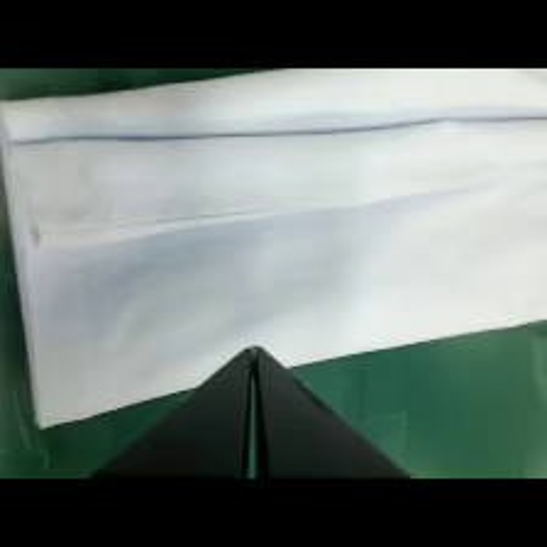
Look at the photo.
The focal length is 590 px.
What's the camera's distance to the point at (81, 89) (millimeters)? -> 202 millimeters
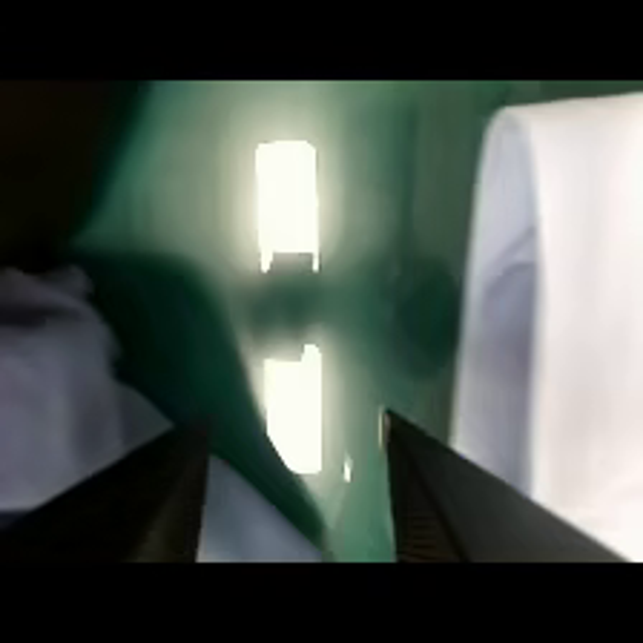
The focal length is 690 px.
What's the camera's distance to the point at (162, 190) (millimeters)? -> 187 millimeters
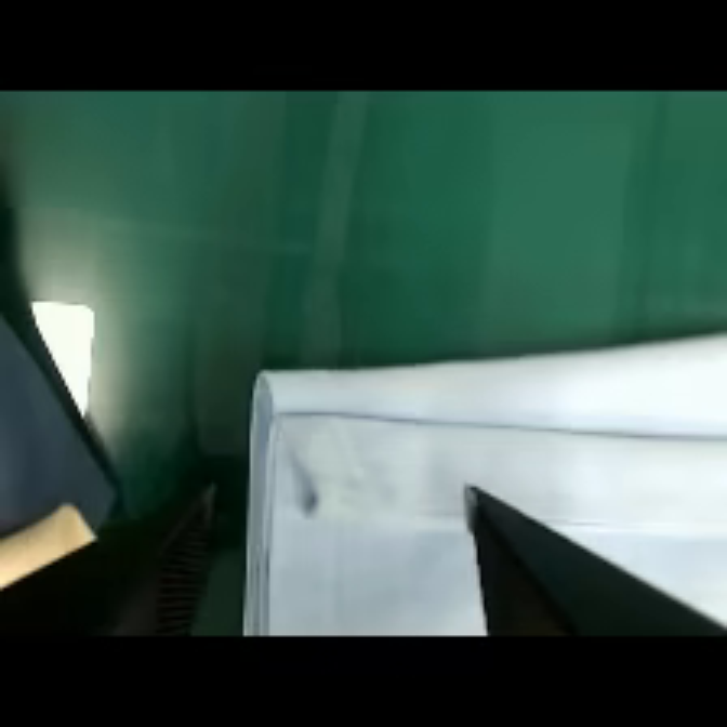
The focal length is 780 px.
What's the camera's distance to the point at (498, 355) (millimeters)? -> 202 millimeters
